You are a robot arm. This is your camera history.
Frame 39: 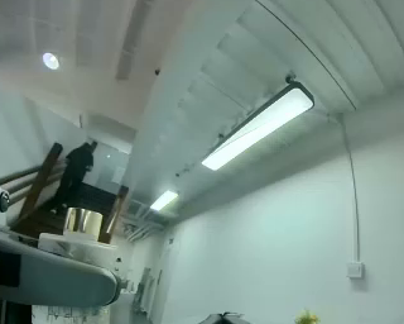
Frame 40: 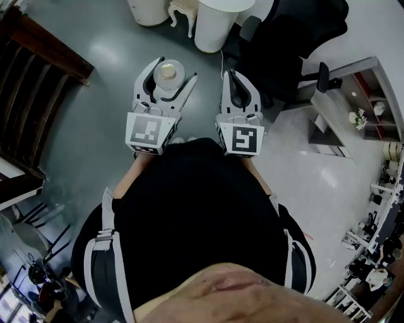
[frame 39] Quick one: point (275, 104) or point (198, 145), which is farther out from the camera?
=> point (198, 145)
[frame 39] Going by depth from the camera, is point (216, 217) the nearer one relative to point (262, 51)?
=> No.
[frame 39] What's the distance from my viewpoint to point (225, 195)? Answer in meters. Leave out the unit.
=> 2.56
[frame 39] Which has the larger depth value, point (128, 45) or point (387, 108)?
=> point (128, 45)
